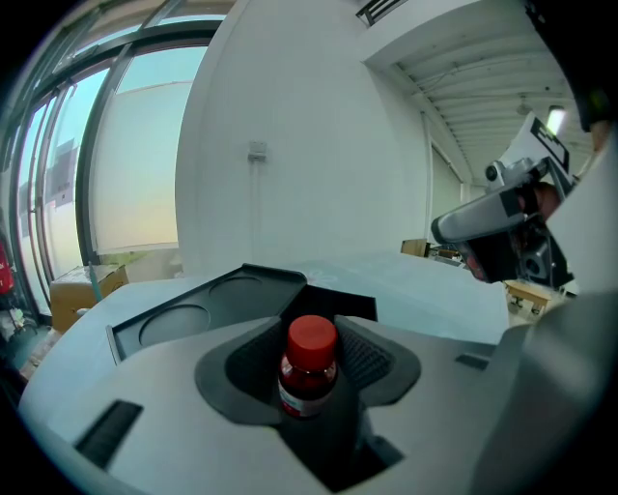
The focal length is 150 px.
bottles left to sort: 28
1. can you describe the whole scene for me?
a gripper is holding a small bottle with a red top over a pale table, with a dark tray lying behind it. there are tall windows on the left, a plain white wall in the middle, and another gripper-like device on the right. some cardboard boxes sit in the background.
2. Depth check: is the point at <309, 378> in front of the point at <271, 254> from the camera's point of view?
yep
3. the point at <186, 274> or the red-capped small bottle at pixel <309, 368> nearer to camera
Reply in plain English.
It looks like the red-capped small bottle at pixel <309, 368> is nearer.
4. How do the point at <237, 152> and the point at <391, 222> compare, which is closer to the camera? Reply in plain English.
Pretty sure it's the point at <237, 152>.
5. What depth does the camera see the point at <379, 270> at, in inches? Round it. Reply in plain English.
18 inches, roughly.
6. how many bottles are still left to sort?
28 bottles
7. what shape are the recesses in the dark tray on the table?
the recesses in the tray are round.
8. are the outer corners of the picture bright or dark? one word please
dark
